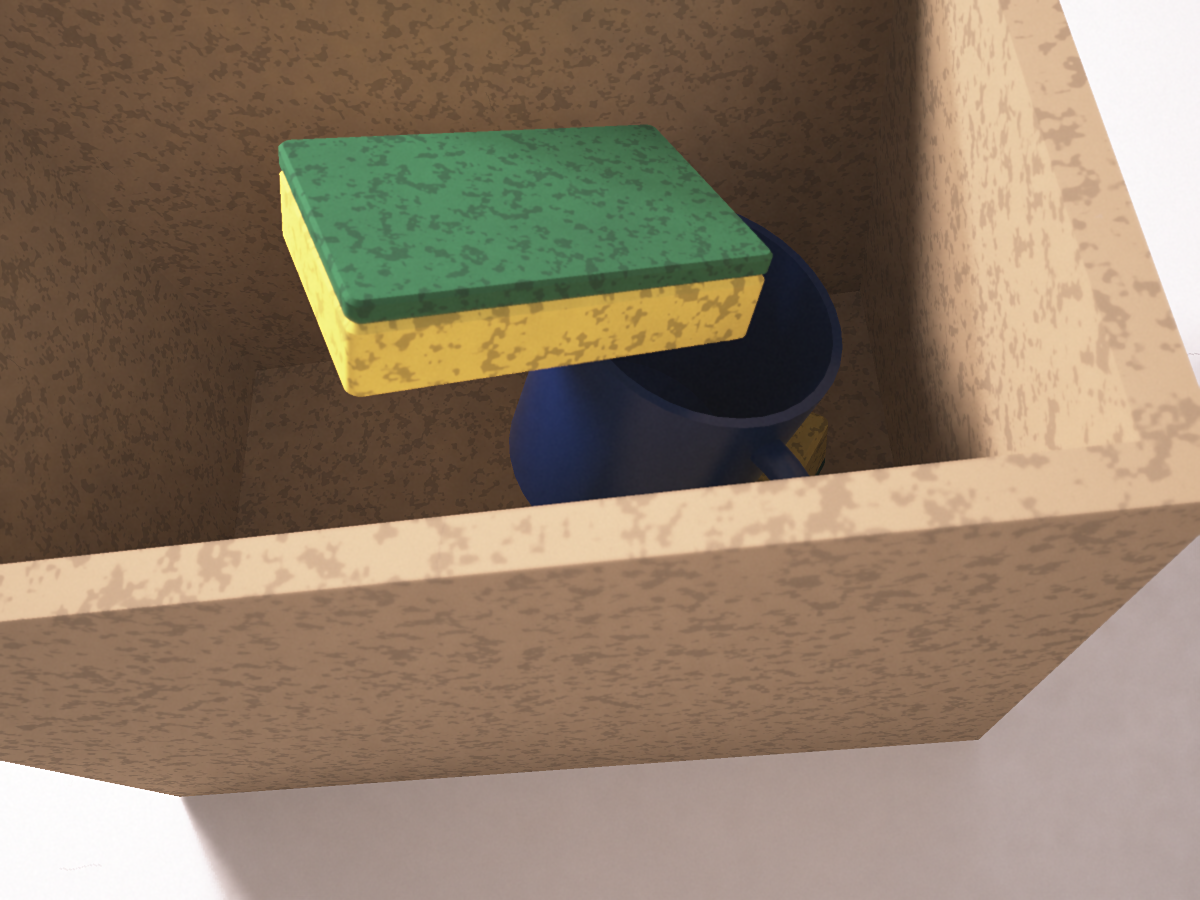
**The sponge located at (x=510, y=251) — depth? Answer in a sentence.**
From the lens, the sponge located at (x=510, y=251) is about 21.5 cm away.

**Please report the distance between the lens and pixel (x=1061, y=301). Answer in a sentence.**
The z-distance from the camera to pixel (x=1061, y=301) is 17.8 cm.

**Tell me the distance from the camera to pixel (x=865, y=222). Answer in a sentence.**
The photo places pixel (x=865, y=222) at a depth of 38.0 cm.

